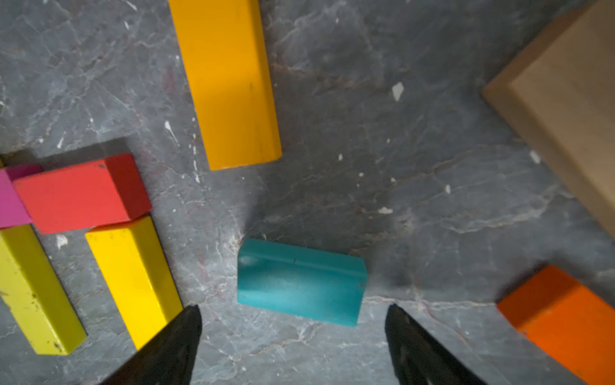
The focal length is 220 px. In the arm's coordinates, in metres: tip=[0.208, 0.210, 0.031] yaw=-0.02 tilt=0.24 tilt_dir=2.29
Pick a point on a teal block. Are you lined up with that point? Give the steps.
Teal block: at (299, 281)
Going straight down, the gripper lands at: (303, 300)
Gap right in the image ~ -0.002 m
Gap up in the image ~ 0.010 m
Image right, in the arm's axes = (cos(yaw), sin(yaw)) = (cos(-0.02), sin(-0.02)) = (1.000, -0.020)
Image up, in the arm's axes = (-sin(yaw), cos(yaw)) = (0.020, 1.000)
Move = gap right * image right + gap up * image up = -0.002 * (1.000, -0.020) + 0.010 * (0.020, 1.000) = (-0.002, 0.010) m
Goal = tip + move = (0.208, 0.210) + (-0.002, 0.010) = (0.206, 0.220) m
Distance to move = sqrt((-0.002)**2 + 0.010**2) = 0.010 m
Lined up (within 0.02 m)? 0.010 < 0.02, so yes
